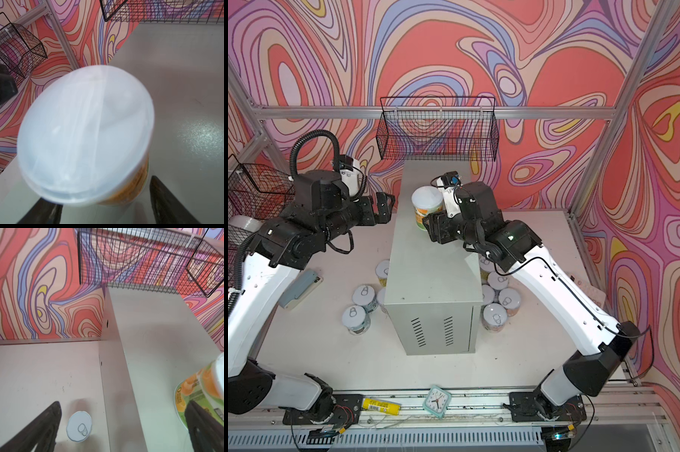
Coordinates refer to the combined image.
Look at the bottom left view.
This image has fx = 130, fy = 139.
estimated width of the can seen at (79, 426) = 74 millimeters
